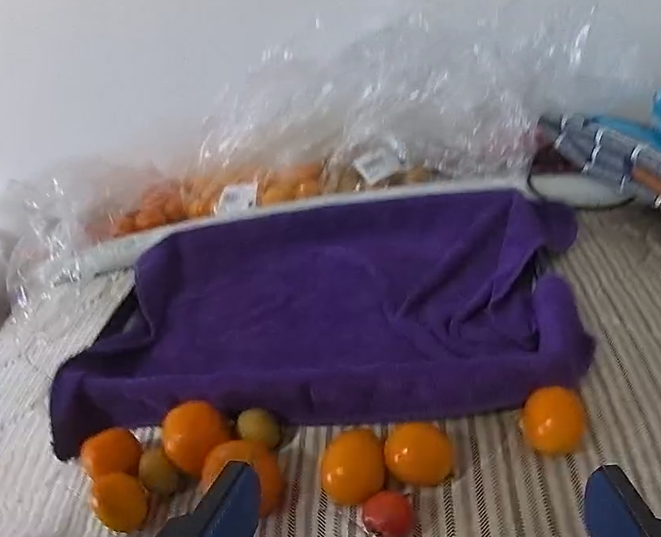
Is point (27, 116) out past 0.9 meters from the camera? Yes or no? No.
